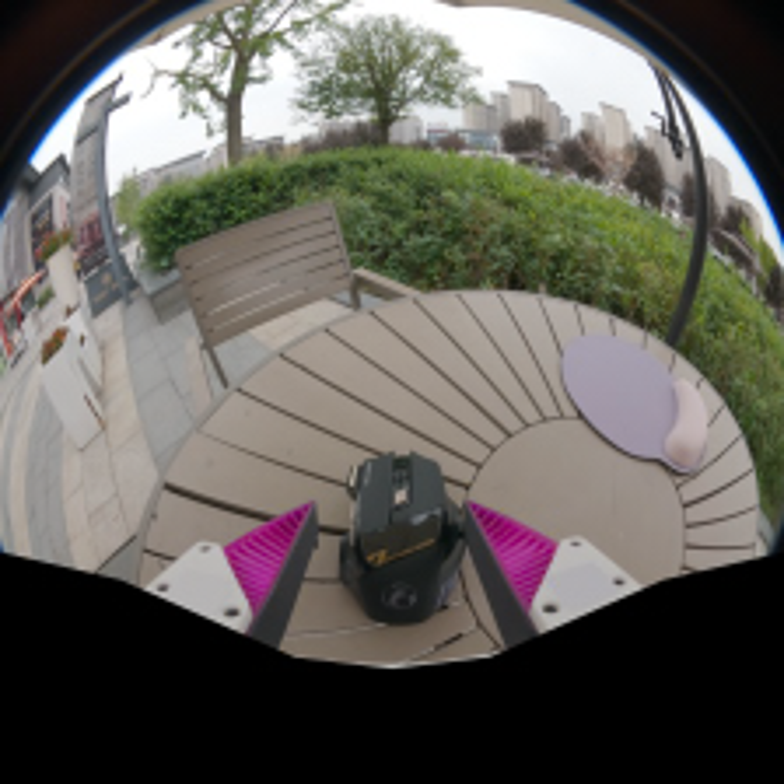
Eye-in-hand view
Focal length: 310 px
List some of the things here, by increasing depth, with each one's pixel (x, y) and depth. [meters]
1. purple mouse pad: [617, 386]; 0.302 m
2. wooden chair: [267, 267]; 0.742 m

